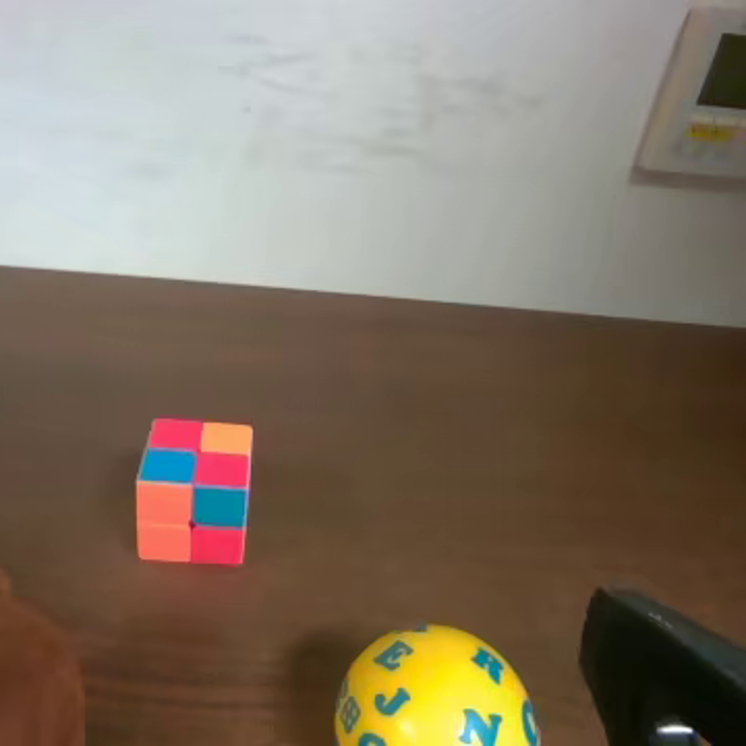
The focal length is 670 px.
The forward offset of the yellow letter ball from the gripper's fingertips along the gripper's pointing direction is 2.9in.
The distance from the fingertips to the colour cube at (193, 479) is 8.5in.
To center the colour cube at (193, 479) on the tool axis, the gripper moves 1.6in to the left and 4.0in down.
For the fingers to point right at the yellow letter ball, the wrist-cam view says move down.
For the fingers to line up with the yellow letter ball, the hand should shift 1.9in to the right.
